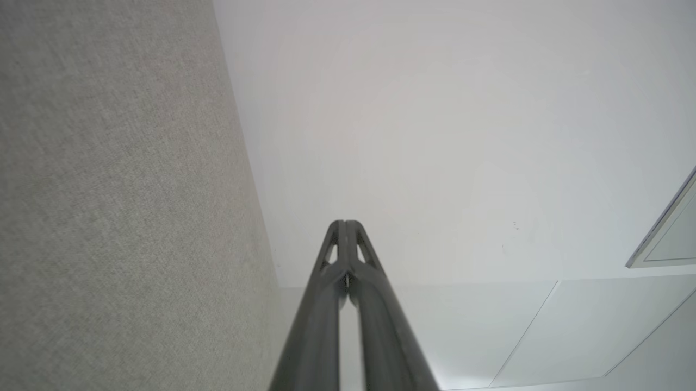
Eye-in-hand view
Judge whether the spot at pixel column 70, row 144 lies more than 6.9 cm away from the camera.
yes
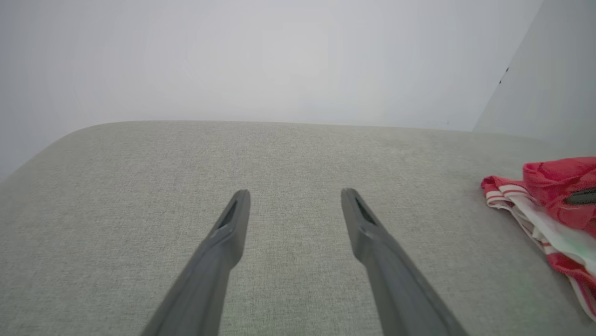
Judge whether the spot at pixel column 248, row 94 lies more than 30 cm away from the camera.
yes
